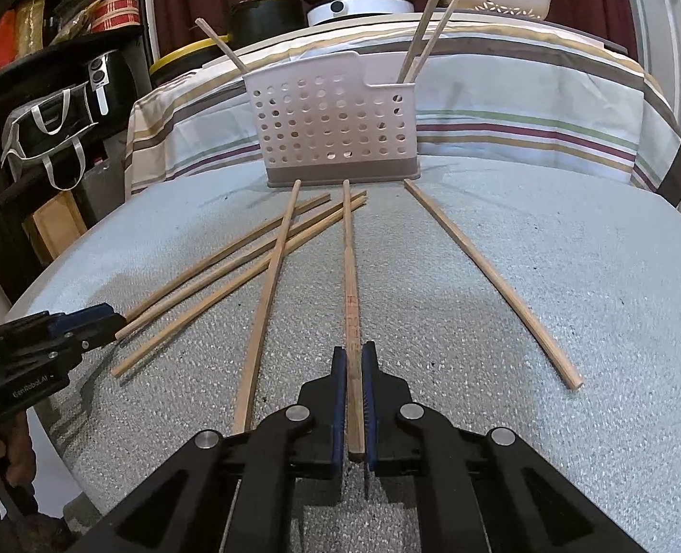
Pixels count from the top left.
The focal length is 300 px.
Would you say the spot at (x=320, y=309) lies more than 0.075 meters from where the camera is?
A) Yes
B) No
A) Yes
depth of the spot at (x=327, y=88)
A) 0.835 meters
B) 0.256 meters
C) 0.462 meters
B) 0.256 meters
How do the spot at (x=309, y=306) and the spot at (x=294, y=355) compare, which is closer to the camera?
A) the spot at (x=309, y=306)
B) the spot at (x=294, y=355)
B) the spot at (x=294, y=355)
Identify the one closer to the camera: the spot at (x=588, y=357) or the spot at (x=579, y=315).
A) the spot at (x=579, y=315)
B) the spot at (x=588, y=357)
B) the spot at (x=588, y=357)
Tell me how far it is between the spot at (x=320, y=309) and the spot at (x=354, y=484).
A) 0.096 meters
B) 0.204 meters
C) 0.435 meters
A) 0.096 meters
Let me know whether the spot at (x=354, y=484) is farther from the camera than 0.14 meters.
A) No
B) Yes
A) No
How long would a straight line from the spot at (x=588, y=357) to the spot at (x=327, y=88) be?
A) 0.514 meters
B) 0.311 meters
C) 0.113 meters
D) 0.188 meters
B) 0.311 meters
